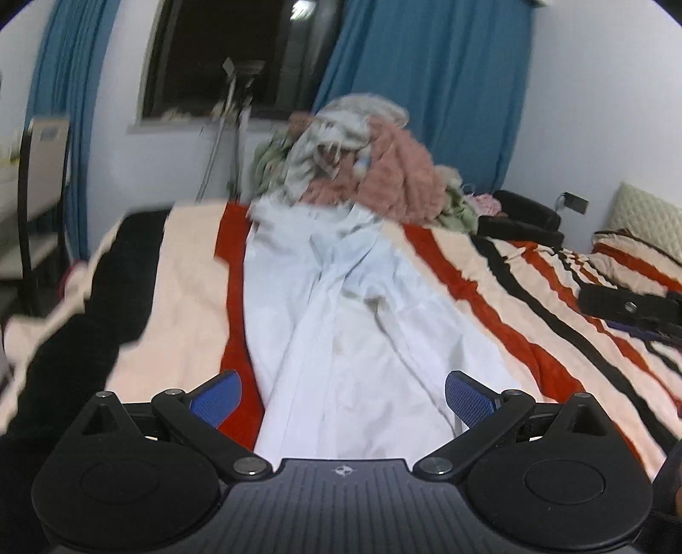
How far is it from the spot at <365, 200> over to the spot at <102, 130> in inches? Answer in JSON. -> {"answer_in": 59.3}
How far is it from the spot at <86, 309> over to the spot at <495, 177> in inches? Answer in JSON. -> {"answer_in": 96.5}
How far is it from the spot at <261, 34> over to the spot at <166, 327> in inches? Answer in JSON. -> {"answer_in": 73.3}
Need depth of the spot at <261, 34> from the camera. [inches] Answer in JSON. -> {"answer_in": 51.7}
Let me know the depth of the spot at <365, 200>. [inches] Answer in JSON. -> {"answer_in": 47.1}
